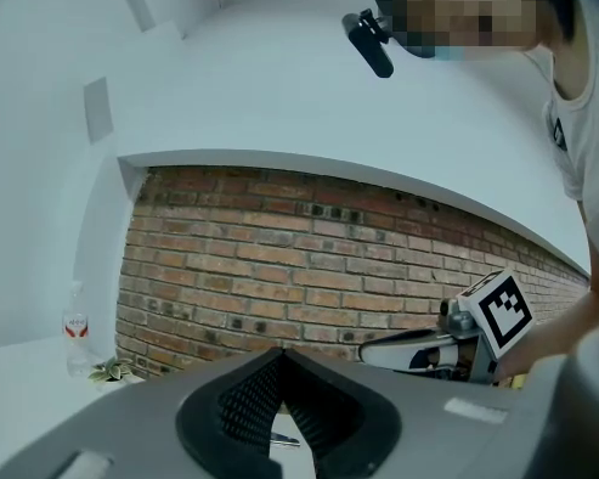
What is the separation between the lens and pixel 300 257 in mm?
589

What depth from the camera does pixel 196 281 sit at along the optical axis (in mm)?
534

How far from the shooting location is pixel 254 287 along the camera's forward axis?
21.66 inches

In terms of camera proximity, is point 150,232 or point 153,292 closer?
point 153,292

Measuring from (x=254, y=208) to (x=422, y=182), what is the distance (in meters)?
0.56

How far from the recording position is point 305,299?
558 mm

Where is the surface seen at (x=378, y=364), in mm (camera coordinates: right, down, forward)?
(89, 132, 165)

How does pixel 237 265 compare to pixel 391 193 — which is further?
pixel 391 193

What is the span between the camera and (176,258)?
54.5cm

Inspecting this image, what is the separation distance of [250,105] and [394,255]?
710 mm

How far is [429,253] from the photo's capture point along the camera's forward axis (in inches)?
25.28

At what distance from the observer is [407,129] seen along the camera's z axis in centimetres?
58.3

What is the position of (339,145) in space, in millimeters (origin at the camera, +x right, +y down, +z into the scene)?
(122, -284, 529)

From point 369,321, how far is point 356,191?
46.0cm

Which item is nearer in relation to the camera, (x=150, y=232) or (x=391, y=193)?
(x=150, y=232)

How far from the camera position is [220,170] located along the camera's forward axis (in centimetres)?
63.6

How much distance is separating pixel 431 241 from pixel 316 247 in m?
0.47
